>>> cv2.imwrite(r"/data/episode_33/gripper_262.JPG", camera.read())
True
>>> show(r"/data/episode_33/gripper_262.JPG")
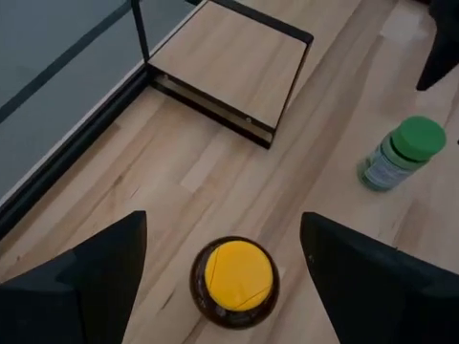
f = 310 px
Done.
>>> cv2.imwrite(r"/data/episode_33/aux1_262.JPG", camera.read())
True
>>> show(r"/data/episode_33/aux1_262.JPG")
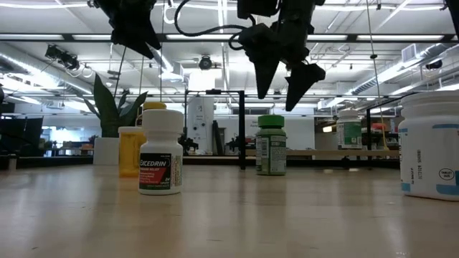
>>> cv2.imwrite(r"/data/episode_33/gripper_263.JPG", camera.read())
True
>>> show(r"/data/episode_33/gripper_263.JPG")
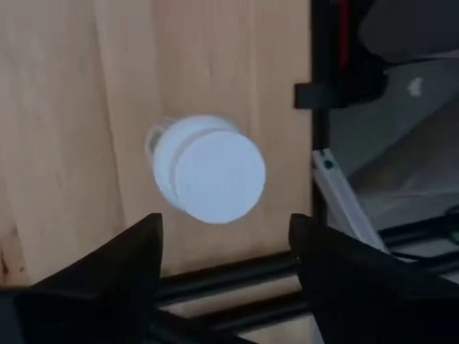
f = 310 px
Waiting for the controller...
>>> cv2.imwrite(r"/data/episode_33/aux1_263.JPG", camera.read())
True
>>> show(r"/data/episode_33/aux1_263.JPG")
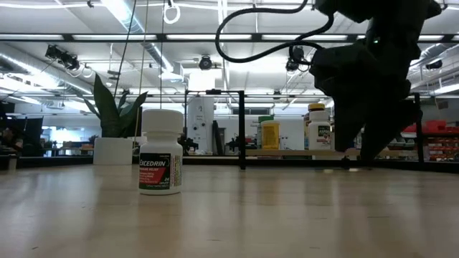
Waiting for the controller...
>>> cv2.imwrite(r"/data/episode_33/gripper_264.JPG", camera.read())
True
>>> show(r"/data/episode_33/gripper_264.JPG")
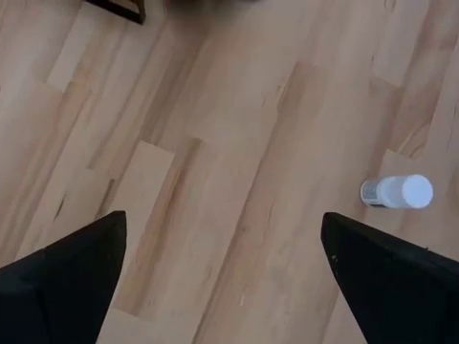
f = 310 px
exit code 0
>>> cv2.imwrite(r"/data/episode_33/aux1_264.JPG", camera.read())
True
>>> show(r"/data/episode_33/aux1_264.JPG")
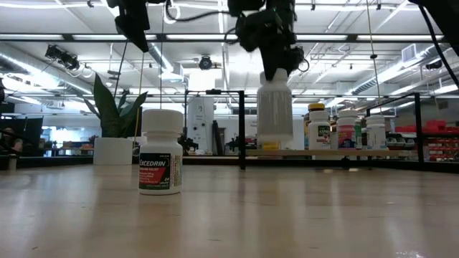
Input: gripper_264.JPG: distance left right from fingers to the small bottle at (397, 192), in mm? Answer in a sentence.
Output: In the left-right direction, the small bottle at (397, 192) is displaced from the claw by 185 millimeters to the right.
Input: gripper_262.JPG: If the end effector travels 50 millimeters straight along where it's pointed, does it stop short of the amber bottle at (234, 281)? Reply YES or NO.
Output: YES
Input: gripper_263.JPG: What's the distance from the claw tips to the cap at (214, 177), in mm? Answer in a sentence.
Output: The separation between the fingertips and the cap at (214, 177) measures 58 millimeters.
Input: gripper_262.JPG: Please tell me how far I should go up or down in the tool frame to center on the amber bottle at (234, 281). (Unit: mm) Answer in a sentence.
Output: The vertical component of the amber bottle at (234, 281)'s offset from the gripper axis, in the wrist image, is 85 millimeters down.
